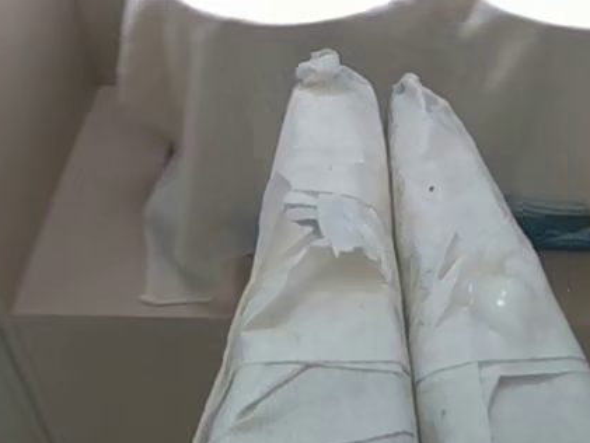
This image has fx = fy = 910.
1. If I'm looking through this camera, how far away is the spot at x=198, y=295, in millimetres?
842
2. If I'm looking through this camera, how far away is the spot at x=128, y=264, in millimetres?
876
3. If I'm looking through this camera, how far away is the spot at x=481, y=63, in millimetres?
727
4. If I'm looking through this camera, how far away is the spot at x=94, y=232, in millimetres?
906
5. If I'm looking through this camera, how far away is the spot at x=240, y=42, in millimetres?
734
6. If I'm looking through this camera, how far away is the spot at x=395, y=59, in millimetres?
735
